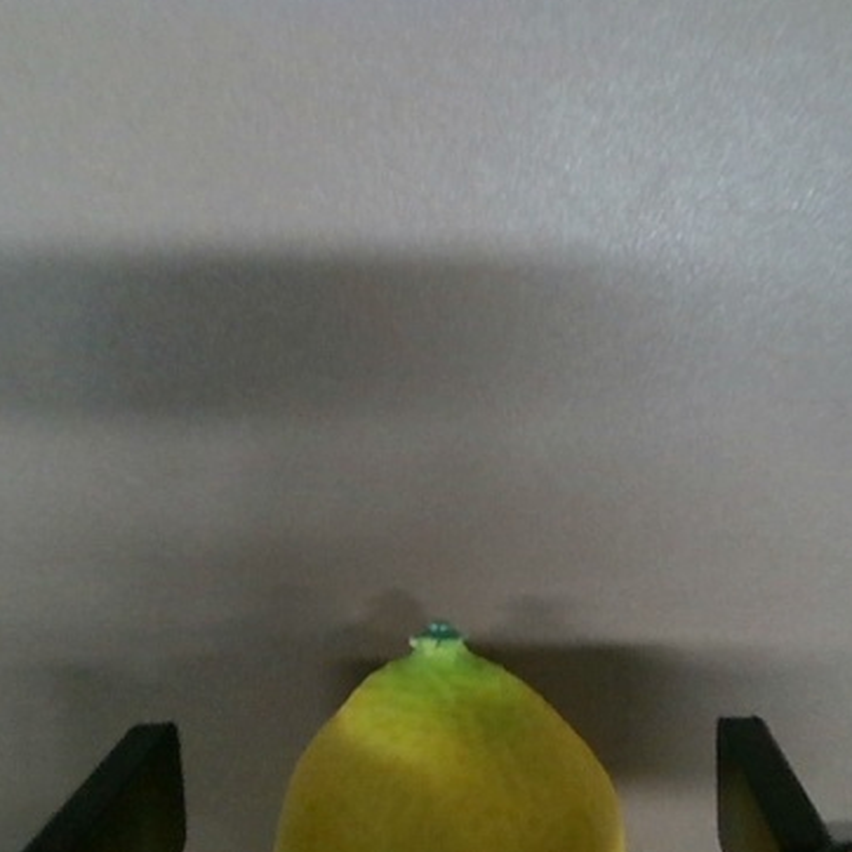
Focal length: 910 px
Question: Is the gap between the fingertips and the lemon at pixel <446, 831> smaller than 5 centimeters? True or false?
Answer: True.

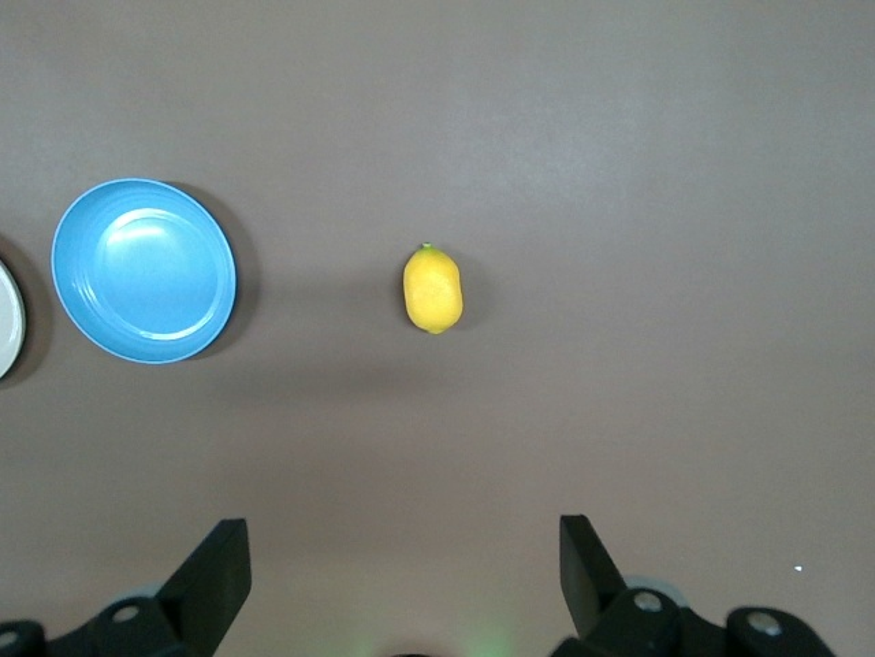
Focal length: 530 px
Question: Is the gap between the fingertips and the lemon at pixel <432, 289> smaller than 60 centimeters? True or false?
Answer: True.

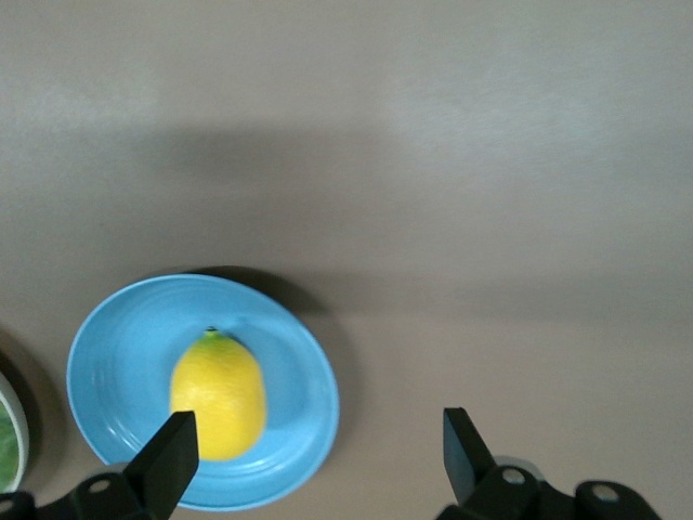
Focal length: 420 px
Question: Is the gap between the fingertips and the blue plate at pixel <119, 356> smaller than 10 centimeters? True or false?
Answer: False.

